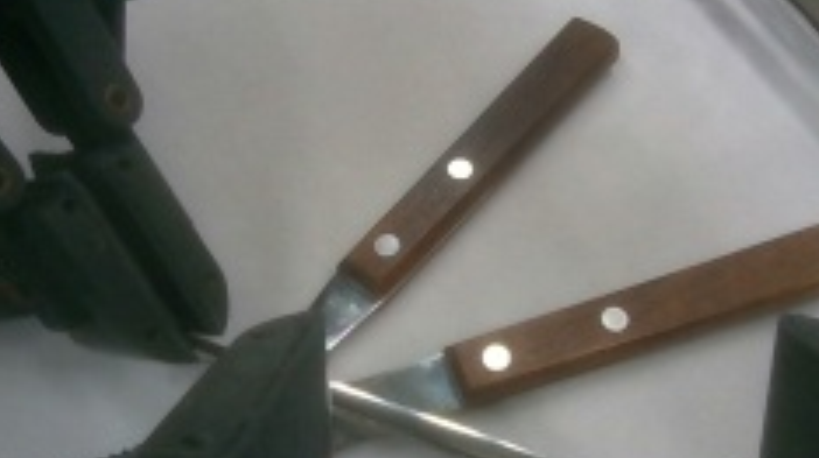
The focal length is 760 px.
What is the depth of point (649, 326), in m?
0.167
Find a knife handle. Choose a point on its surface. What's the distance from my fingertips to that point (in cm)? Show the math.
Where the fingertips would meet: at (538, 356), depth ≈ 11.2 cm
Knife handle: at (460, 180), depth ≈ 18.0 cm
Ahead = object depth − fingertip depth = 18.0 − 11.2 = 6.8 cm
Right of the fingertips ≈ -1.3 cm
Down from the fingertips ≈ -3.8 cm
Total distance = √(ahead² + right² + down²) = √(6.8² + (-1.3)² + (-3.8)²) = 7.9 cm
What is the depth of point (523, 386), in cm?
16.4
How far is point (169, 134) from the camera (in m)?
0.194
